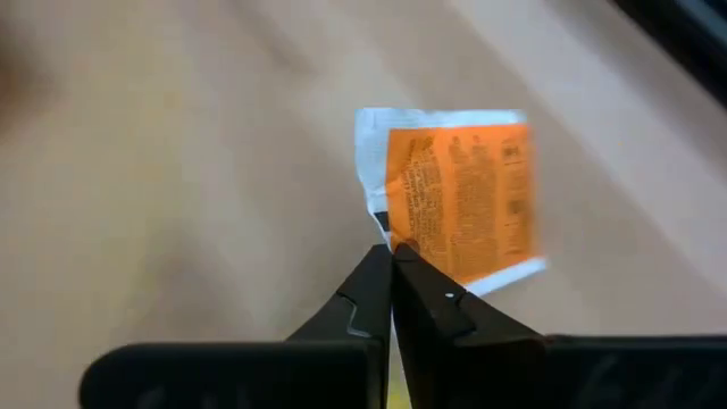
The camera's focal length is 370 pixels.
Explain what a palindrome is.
A palindrome is a word or phrase that reads the same forwards and backwards, such as "level".
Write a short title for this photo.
Gripper Reaching for a Packet
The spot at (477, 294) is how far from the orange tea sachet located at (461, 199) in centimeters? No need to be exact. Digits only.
4
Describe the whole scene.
A black gripper reaches in from the bottom of the view, with its tips close to a small printed packet in orange and white. The packet lies on a pale beige surface that is mostly out of focus. A dark object is partly visible in the top right corner.
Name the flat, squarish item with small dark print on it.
an orange-and-white sachet
